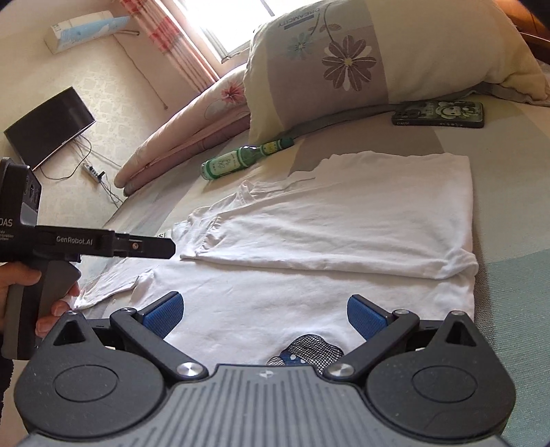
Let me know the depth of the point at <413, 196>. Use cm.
23.1 centimeters
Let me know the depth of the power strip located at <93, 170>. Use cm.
168.3 centimeters
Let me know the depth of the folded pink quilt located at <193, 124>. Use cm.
86.6 centimeters
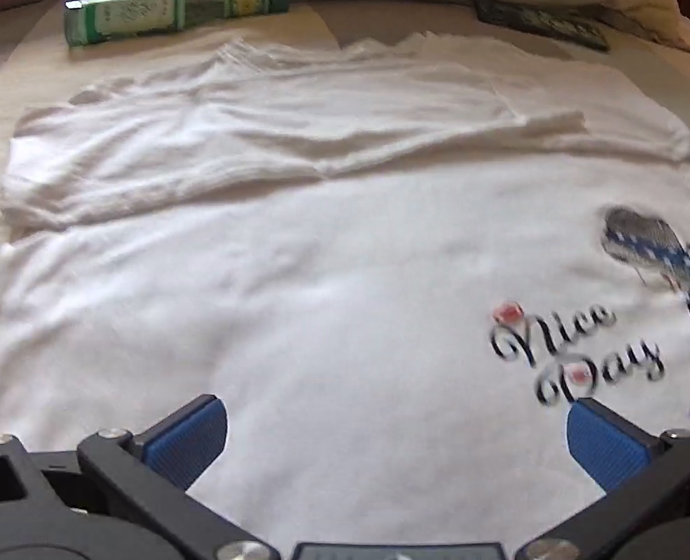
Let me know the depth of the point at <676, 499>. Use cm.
6.5 centimeters
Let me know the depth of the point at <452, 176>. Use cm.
29.6 centimeters
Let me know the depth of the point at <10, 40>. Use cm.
49.9 centimeters
